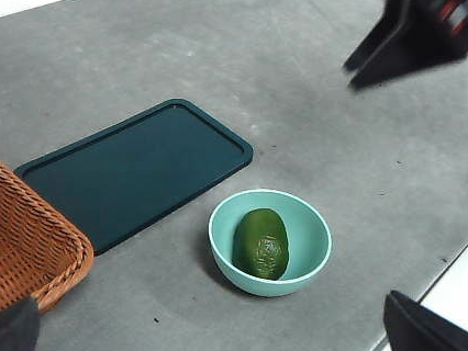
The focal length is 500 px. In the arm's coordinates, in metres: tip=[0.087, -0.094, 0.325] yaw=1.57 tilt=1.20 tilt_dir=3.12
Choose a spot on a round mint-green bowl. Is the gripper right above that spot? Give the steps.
Round mint-green bowl: at (305, 238)
Where the gripper would land: below the image
Offset right in the image ≈ 0.109 m
Offset up in the image ≈ 0.277 m
Image right, in the arm's axes = (cos(yaw), sin(yaw)) = (cos(1.57), sin(1.57)) = (0.001, 1.000)
Image up, in the arm's axes = (-sin(yaw), cos(yaw)) = (-1.000, 0.001)
Move = offset right * image right + offset up * image up = 0.109 * (0.001, 1.000) + 0.277 * (-1.000, 0.001) = (-0.277, 0.109) m
New position = tip + move = (0.087, -0.094) + (-0.277, 0.109) = (-0.190, 0.015) m
Length of the move = sqrt((-0.277)^2 + 0.109^2) = 0.298 m
Lined up (within 0.02 m)? 0.298 >= 0.02, so no
